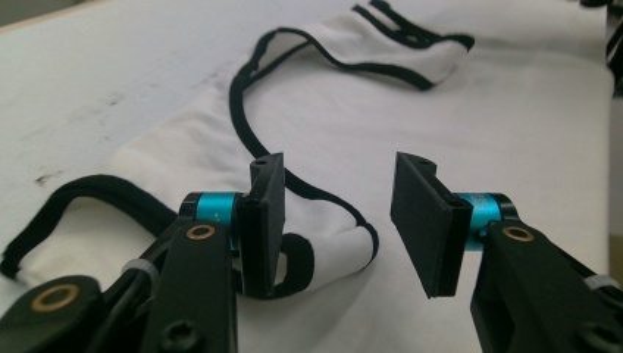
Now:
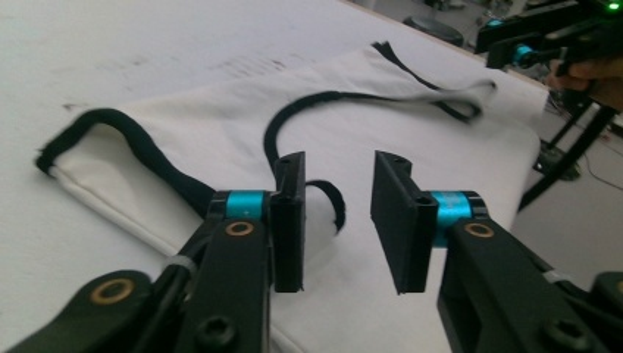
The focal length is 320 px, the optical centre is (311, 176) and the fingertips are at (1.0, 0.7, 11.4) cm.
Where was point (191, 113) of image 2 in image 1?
[173, 143]
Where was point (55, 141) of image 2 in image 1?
[17, 240]
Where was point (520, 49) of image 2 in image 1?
out of view
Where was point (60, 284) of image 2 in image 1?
out of view
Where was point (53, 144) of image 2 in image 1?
[15, 244]
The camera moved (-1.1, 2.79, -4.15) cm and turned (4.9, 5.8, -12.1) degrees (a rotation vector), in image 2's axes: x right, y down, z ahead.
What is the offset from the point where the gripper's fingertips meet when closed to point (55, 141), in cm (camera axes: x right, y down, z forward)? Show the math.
Match in image 1: (17, 240)
Lens distortion: small
With the camera's turn undone = (17, 240) rotated by (-4.9, -5.8, 12.1) degrees = (-65, 202)
Shift in x = -65 - 55 = -120 px
Pixels from centre = -65 - 311 = -376 px
Depth = (focal length × move right - pixels from centre × move ahead) / shift = (320 × (-1.1) - (-376) × (-4.15)) / (-120) = (-352 - 1560.4) / (-120) = -1912.4 / (-120) = 15.9 cm
Right of the camera ≈ -12.9 cm
Down from the camera ≈ -1.7 cm
From the fingertips = (right, down, depth) - fingertips = (-12.9, -1.7, 15.9) - (1.0, 0.7, 11.4) = (-13.9, -2.4, 4.5) cm
Between the fingers? no
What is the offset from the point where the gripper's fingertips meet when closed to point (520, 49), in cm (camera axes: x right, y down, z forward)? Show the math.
Match in image 1: out of view, so can't triangulate
Depth by eye ≈ 27.6 cm
Right of the camera ≈ 18.2 cm
Down from the camera ≈ -11.1 cm
From the fingertips = (right, down, depth) - fingertips = (18.2, -11.1, 27.6) - (1.0, 0.7, 11.4) = (17.2, -11.8, 16.2) cm
Between the fingers? no
